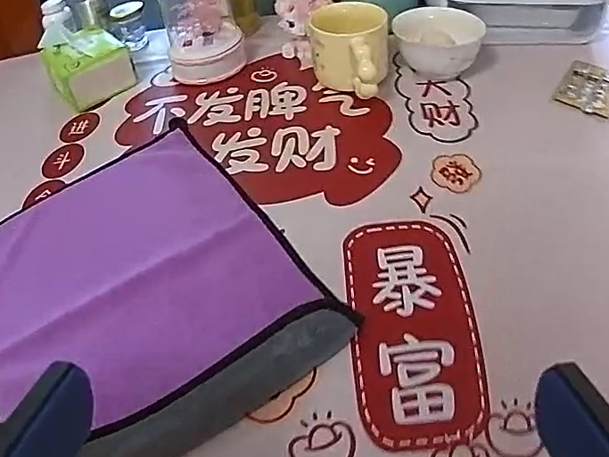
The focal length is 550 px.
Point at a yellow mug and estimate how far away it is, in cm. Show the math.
Location: (348, 31)
Edges: (313, 49), (388, 49)
Span in the image = 388 − 313 = 75 px
Real span ≈ 8.6 cm
Distance = focal length × real span ÷ span in the image = 550 × 8.6 ÷ 75 = 63.1 cm
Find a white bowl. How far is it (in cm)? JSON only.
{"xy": [437, 39], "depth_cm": 63.3}
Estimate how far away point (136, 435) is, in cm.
34.4
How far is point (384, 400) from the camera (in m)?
0.365
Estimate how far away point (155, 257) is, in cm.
47.7
